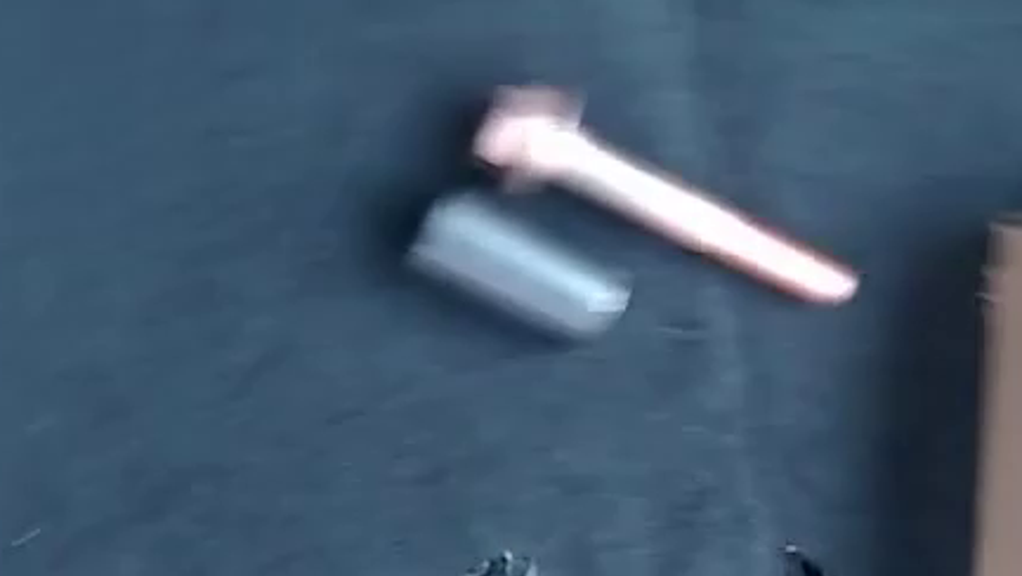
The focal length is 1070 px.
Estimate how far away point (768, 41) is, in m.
0.216
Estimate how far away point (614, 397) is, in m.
0.221
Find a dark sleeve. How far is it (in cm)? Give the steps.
Position in the image: (520, 263)
Opposite edges: (424, 217), (620, 315)
Size in the image = sqrt((620 - 424)**2 + (315 - 217)**2) = 219 px
Real size ~ 4.0 cm
Distance = focal length * real size / size in the image = 1070 * 4.0 / 219 = 19.5 cm
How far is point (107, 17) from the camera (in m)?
0.190
